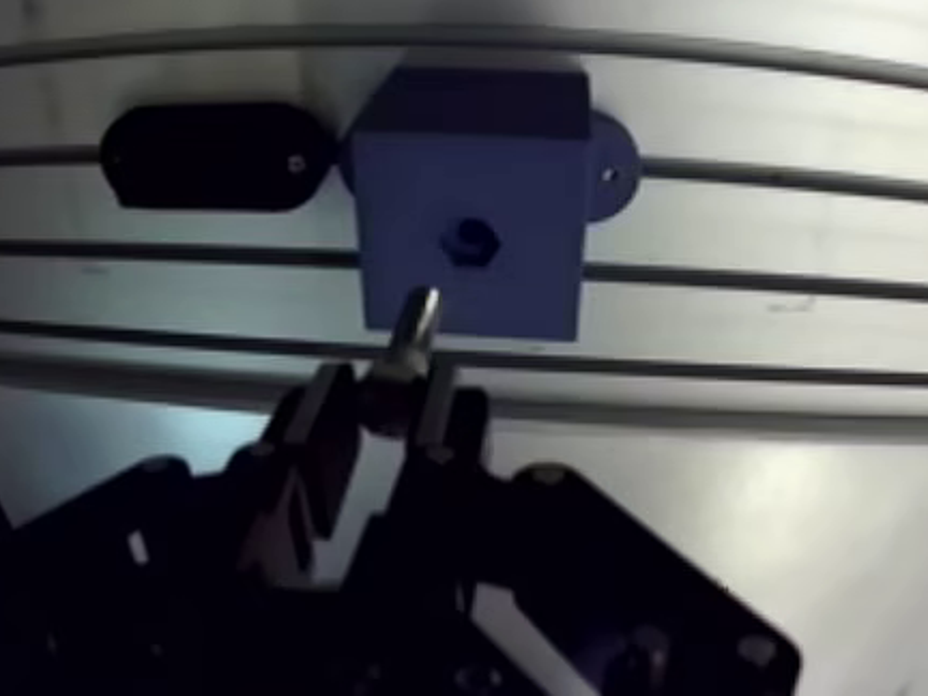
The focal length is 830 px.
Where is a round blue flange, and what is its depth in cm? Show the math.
Pixel: (624, 157)
Edges: (615, 121), (615, 213)
Size in the image = 213 - 121 = 92 px
True size ~ 3.6 cm
Depth = focal length * true size / size in the image = 830 * 3.6 / 92 = 32.5 cm
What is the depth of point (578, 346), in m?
0.373
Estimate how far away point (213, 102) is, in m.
0.313
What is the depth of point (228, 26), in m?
0.303
